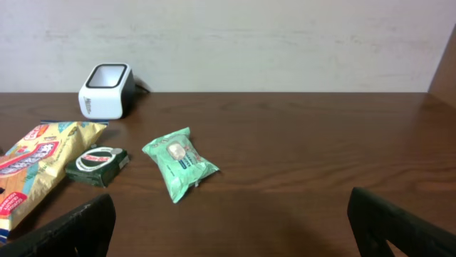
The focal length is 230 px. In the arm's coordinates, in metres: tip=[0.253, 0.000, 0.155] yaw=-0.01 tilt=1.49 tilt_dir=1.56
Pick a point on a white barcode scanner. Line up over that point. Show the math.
White barcode scanner: pixel (107, 92)
Spot straight below the gripper: below the image
Gap right in the image ≈ -0.240 m
Gap up in the image ≈ 0.369 m
Image right, in the arm's axes = (cos(yaw), sin(yaw)) = (cos(-0.01), sin(-0.01)) = (1.000, -0.010)
Image up, in the arm's axes = (-sin(yaw), cos(yaw)) = (0.010, 1.000)
Move = gap right * image right + gap up * image up = -0.240 * (1.000, -0.010) + 0.369 * (0.010, 1.000) = (-0.236, 0.371) m
Target = tip + move = (0.253, 0.000) + (-0.236, 0.371) = (0.017, 0.371) m
Length of the move = sqrt((-0.236)^2 + 0.371^2) = 0.440 m
Already lined up (within 0.02 m)? 0.440 >= 0.02, so no
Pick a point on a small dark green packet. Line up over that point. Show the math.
Small dark green packet: pixel (94, 168)
Spot straight below the gripper: below the image
Gap right in the image ≈ -0.184 m
Gap up in the image ≈ 0.182 m
Image right, in the arm's axes = (cos(yaw), sin(yaw)) = (cos(-0.01), sin(-0.01)) = (1.000, -0.010)
Image up, in the arm's axes = (-sin(yaw), cos(yaw)) = (0.010, 1.000)
Move = gap right * image right + gap up * image up = -0.184 * (1.000, -0.010) + 0.182 * (0.010, 1.000) = (-0.182, 0.184) m
Target = tip + move = (0.253, 0.000) + (-0.182, 0.184) = (0.071, 0.184) m
Length of the move = sqrt((-0.182)^2 + 0.184^2) = 0.259 m
Already lined up (within 0.02 m)? 0.259 >= 0.02, so no
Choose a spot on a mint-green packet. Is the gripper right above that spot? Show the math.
Mint-green packet: pixel (184, 167)
Spot straight below the gripper: below the image
Gap right in the image ≈ -0.059 m
Gap up in the image ≈ 0.181 m
Image right, in the arm's axes = (cos(yaw), sin(yaw)) = (cos(-0.01), sin(-0.01)) = (1.000, -0.010)
Image up, in the arm's axes = (-sin(yaw), cos(yaw)) = (0.010, 1.000)
Move = gap right * image right + gap up * image up = -0.059 * (1.000, -0.010) + 0.181 * (0.010, 1.000) = (-0.057, 0.182) m
Target = tip + move = (0.253, 0.000) + (-0.057, 0.182) = (0.196, 0.182) m
Length of the move = sqrt((-0.057)^2 + 0.182^2) = 0.191 m
Lined up (within 0.02 m)? 0.191 >= 0.02, so no
